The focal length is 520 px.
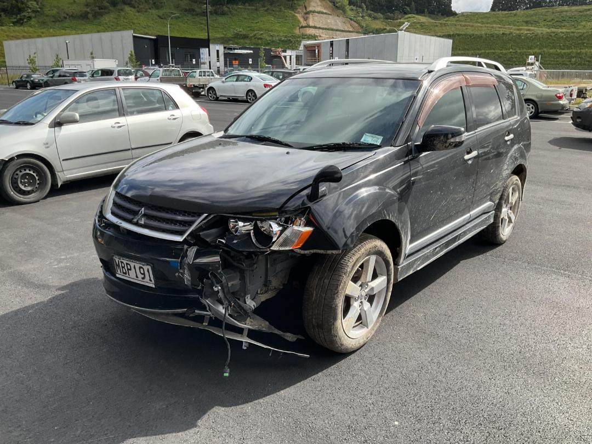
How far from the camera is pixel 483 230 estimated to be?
551 centimetres

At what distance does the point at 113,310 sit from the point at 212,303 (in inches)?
63.0

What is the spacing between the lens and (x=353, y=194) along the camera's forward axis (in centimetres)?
324

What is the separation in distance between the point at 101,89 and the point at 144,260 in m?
6.02

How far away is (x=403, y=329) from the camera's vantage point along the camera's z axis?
3.86 metres

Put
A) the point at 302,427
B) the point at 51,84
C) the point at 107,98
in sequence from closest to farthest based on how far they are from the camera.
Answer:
the point at 302,427, the point at 107,98, the point at 51,84

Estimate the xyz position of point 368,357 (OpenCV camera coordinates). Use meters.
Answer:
(0.49, 0.91, 3.49)

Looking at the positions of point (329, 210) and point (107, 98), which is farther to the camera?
point (107, 98)

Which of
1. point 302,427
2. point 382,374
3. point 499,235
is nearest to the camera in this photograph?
point 302,427

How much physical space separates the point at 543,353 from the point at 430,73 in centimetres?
233

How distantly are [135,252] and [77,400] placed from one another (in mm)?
920

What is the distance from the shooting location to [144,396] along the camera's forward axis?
10.0ft

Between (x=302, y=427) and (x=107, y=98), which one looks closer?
(x=302, y=427)

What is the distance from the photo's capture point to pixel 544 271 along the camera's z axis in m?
4.98

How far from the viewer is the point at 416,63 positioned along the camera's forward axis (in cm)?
468

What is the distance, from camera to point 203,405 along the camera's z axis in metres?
2.97

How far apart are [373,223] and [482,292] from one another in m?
1.63

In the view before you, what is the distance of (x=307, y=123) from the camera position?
165 inches

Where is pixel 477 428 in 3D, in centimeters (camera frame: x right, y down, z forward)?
(98, 111, 278)

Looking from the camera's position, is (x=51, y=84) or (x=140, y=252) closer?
(x=140, y=252)

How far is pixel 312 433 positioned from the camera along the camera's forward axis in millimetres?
2727

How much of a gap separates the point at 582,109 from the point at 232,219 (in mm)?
12783

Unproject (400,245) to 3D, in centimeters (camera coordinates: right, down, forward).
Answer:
(76, 17, 374)
